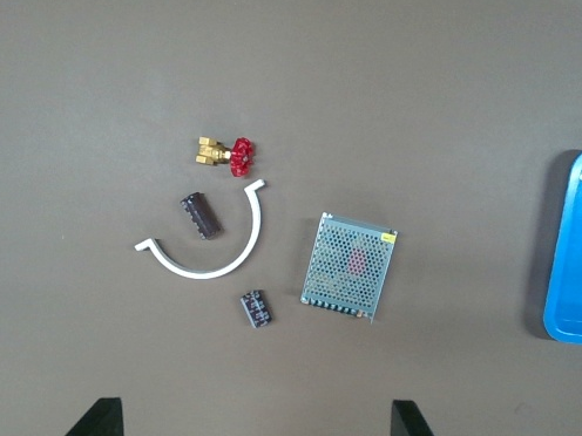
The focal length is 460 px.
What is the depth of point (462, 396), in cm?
66.1
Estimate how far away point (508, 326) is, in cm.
64.5
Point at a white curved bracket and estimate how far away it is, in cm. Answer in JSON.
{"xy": [149, 245], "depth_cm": 62.5}
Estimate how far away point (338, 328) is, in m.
0.654
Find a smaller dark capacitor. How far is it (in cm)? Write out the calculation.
Position in the image: (194, 204)
Endpoints: (189, 195), (214, 236)
Span in the image = sqrt((214 - 189)^2 + (236 - 195)^2) = 48 px
True span ≈ 6.4 cm
Distance from the camera = focal length * true span / span in the image = 460 * 6.4 / 48 = 61.3 cm
